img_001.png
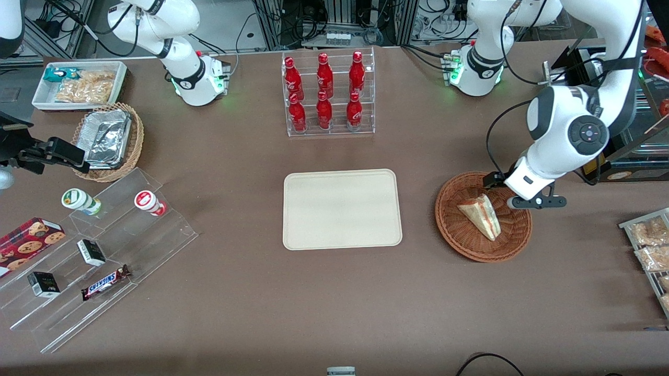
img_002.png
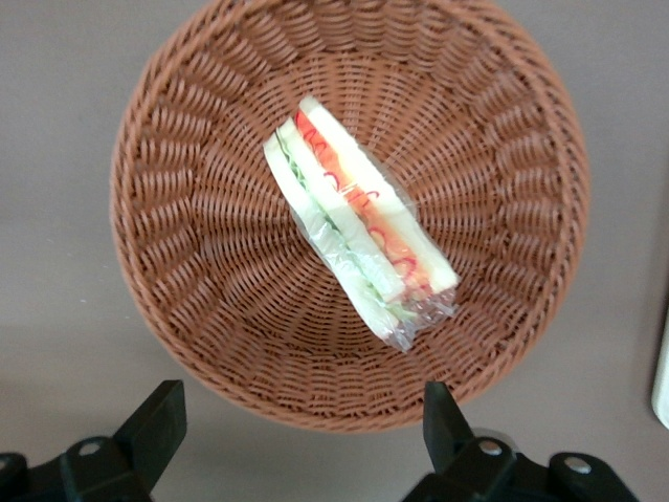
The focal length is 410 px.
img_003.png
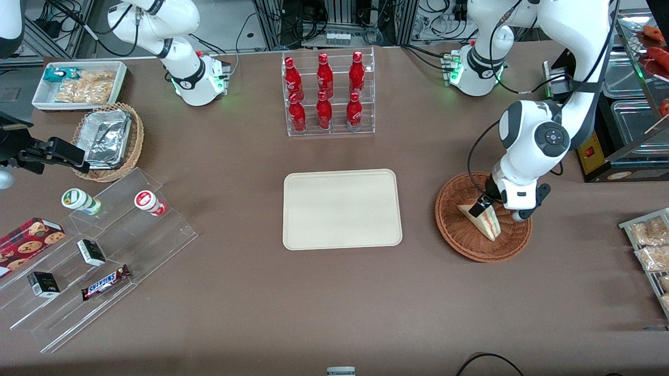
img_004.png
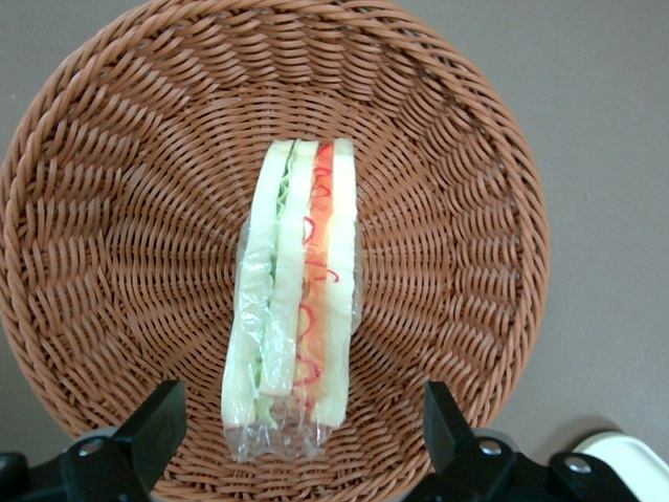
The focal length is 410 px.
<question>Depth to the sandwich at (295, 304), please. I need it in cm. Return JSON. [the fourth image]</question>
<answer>{"estimate_cm": 16.4}</answer>
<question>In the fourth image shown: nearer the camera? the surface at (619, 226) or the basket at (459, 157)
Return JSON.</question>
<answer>{"estimate": "basket at (459, 157)"}</answer>
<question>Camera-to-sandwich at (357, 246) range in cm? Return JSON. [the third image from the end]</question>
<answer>{"estimate_cm": 19.6}</answer>
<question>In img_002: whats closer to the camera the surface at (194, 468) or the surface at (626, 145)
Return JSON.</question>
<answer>{"estimate": "surface at (626, 145)"}</answer>
